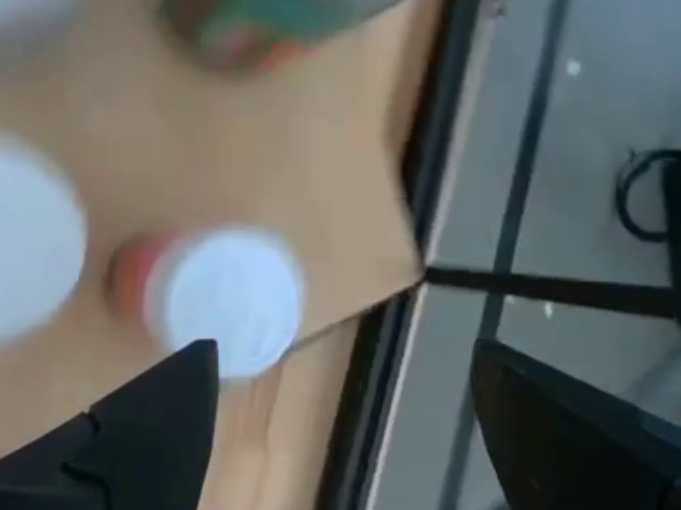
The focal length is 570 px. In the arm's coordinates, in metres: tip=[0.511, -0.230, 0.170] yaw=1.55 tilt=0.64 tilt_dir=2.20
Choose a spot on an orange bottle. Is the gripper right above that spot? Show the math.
Orange bottle: at (210, 296)
Where the gripper would land: (246, 335)
Gap right in the picture ≈ -0.010 m
Gap up in the picture ≈ 0.011 m
Picture right, in the arm's axes = (cos(yaw), sin(yaw)) = (cos(1.55), sin(1.55)) = (0.021, 1.000)
Picture up, in the arm's axes = (-sin(yaw), cos(yaw)) = (-1.000, 0.021)
Move = gap right · picture right + gap up · picture up = -0.010 · (0.021, 1.000) + 0.011 · (-1.000, 0.021) = (-0.011, -0.010) m
New position = tip + move = (0.511, -0.230) + (-0.011, -0.010) = (0.500, -0.240) m
Length of the move = √((-0.011)² + (-0.010)²) = 0.015 m
Lined up (within 0.02 m)? 0.015 < 0.02, so yes
